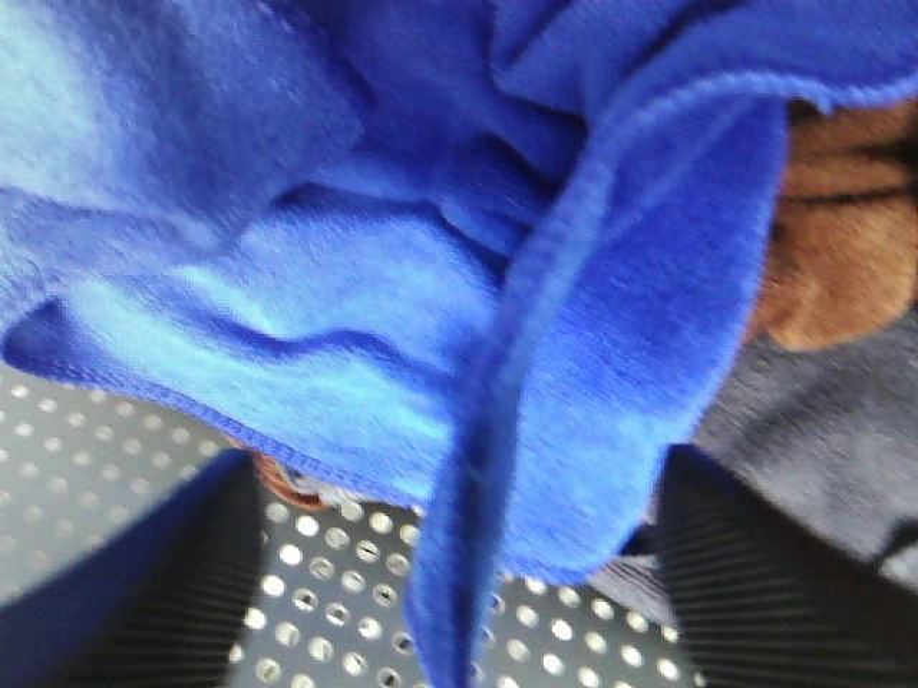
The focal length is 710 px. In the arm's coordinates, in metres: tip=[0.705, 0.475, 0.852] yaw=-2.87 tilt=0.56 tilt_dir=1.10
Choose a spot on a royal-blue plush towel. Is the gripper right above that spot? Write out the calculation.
Royal-blue plush towel: pixel (432, 287)
Where the gripper would land: (517, 370)
Offset right in the image ≈ -0.028 m
Offset up in the image ≈ -0.004 m
Image right, in the arm's axes = (cos(yaw), sin(yaw)) = (cos(-2.87), sin(-2.87)) = (-0.963, -0.268)
Image up, in the arm's axes = (-sin(yaw), cos(yaw)) = (0.268, -0.963)
Move = offset right × image right + offset up × image up = -0.028 × (-0.963, -0.268) + (-0.004) × (0.268, -0.963) = (0.026, 0.011) m
Target = tip + move = (0.705, 0.475) + (0.026, 0.011) = (0.731, 0.486) m
Length of the move = √(0.026² + 0.011²) = 0.028 m
Lined up (within 0.02 m)? 0.028 ≥ 0.02, so no
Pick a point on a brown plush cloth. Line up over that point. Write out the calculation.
Brown plush cloth: pixel (839, 244)
Where the gripper would land: (517, 370)
Offset right in the image ≈ 0.050 m
Offset up in the image ≈ 0.023 m
Image right, in the arm's axes = (cos(yaw), sin(yaw)) = (cos(-2.87), sin(-2.87)) = (-0.963, -0.268)
Image up, in the arm's axes = (-sin(yaw), cos(yaw)) = (0.268, -0.963)
Move = offset right × image right + offset up × image up = 0.050 × (-0.963, -0.268) + 0.023 × (0.268, -0.963) = (-0.042, -0.036) m
Target = tip + move = (0.705, 0.475) + (-0.042, -0.036) = (0.663, 0.439) m
Length of the move = √((-0.042)² + (-0.036)²) = 0.055 m
Lined up to begin with (within 0.02 m)? 0.055 ≥ 0.02, so no
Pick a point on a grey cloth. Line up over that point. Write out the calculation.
Grey cloth: pixel (803, 432)
Where the gripper would land: (517, 370)
Offset right in the image ≈ 0.058 m
Offset up in the image ≈ -0.016 m
Image right, in the arm's axes = (cos(yaw), sin(yaw)) = (cos(-2.87), sin(-2.87)) = (-0.963, -0.268)
Image up, in the arm's axes = (-sin(yaw), cos(yaw)) = (0.268, -0.963)
Move = offset right × image right + offset up × image up = 0.058 × (-0.963, -0.268) + (-0.016) × (0.268, -0.963) = (-0.060, 0.000) m
Target = tip + move = (0.705, 0.475) + (-0.060, 0.000) = (0.645, 0.475) m
Length of the move = √((-0.060)² + 0.000²) = 0.060 m
Lined up to begin with (within 0.02 m)? 0.060 ≥ 0.02, so no
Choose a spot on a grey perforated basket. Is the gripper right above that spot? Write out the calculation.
Grey perforated basket: pixel (332, 604)
Where the gripper would land: (517, 370)
Offset right in the image ≈ -0.041 m
Offset up in the image ≈ -0.101 m
Image right, in the arm's axes = (cos(yaw), sin(yaw)) = (cos(-2.87), sin(-2.87)) = (-0.963, -0.268)
Image up, in the arm's axes = (-sin(yaw), cos(yaw)) = (0.268, -0.963)
Move = offset right × image right + offset up × image up = -0.041 × (-0.963, -0.268) + (-0.101) × (0.268, -0.963) = (0.012, 0.108) m
Target = tip + move = (0.705, 0.475) + (0.012, 0.108) = (0.717, 0.583) m
Length of the move = √(0.012² + 0.108²) = 0.109 m
Lined up (within 0.02 m)? 0.109 ≥ 0.02, so no
